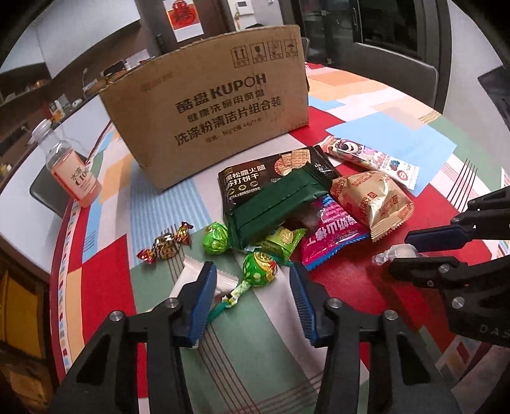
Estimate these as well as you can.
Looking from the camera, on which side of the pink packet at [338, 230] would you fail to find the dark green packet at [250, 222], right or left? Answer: Right
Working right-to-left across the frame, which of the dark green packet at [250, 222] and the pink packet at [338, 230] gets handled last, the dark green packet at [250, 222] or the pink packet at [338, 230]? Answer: The dark green packet
